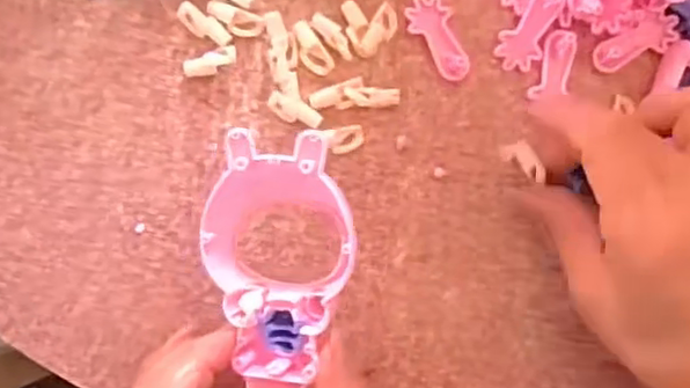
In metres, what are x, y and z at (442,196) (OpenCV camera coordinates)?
(0.044, 0.001, 0.324)

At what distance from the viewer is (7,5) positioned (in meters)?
0.331

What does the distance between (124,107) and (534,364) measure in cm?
21.6

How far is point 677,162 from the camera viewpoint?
241 mm

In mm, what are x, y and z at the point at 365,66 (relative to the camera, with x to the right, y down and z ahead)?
(9, -57, 325)

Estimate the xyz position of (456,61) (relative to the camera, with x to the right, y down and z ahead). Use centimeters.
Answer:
(4.9, -5.8, 31.9)

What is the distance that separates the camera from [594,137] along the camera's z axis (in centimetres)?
25.0

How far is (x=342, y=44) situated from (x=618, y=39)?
0.402 ft

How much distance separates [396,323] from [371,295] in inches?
0.68

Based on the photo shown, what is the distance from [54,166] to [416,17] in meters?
0.174

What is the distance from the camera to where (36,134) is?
0.330m

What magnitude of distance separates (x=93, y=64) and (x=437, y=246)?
17.3cm

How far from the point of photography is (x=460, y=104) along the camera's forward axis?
325 millimetres

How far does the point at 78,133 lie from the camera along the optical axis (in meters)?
0.329

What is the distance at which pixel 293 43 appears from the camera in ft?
1.053

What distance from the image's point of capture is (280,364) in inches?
10.98

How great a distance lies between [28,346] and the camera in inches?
12.86

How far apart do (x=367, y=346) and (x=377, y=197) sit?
6.7 cm
